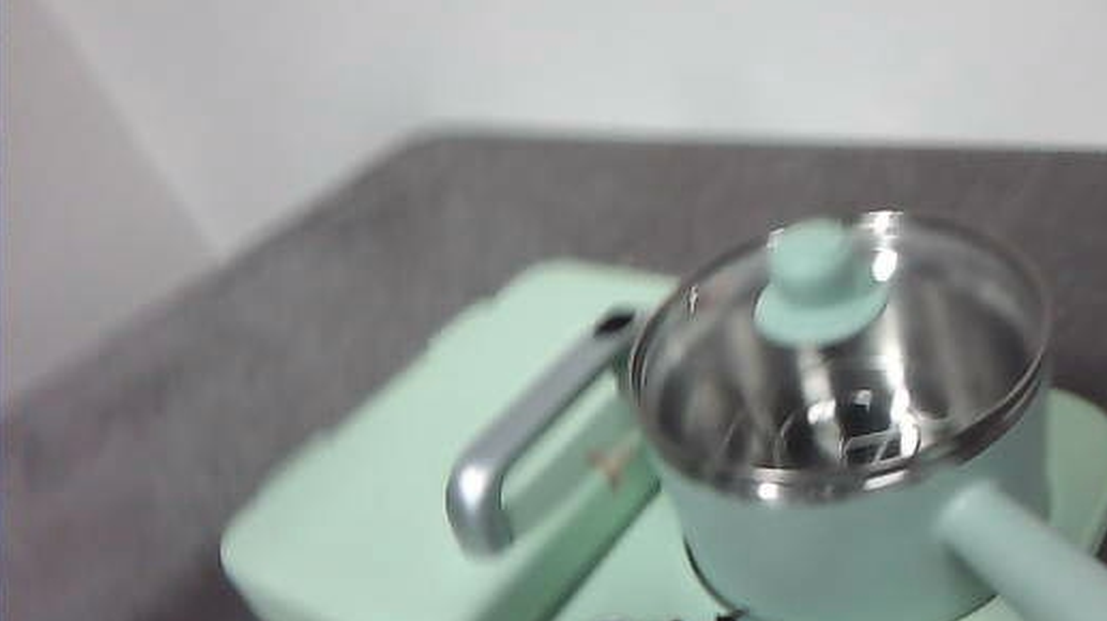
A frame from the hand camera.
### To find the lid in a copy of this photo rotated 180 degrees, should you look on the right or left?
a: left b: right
a

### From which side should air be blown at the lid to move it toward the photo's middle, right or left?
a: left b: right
b

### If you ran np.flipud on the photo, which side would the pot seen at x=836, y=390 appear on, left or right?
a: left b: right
b

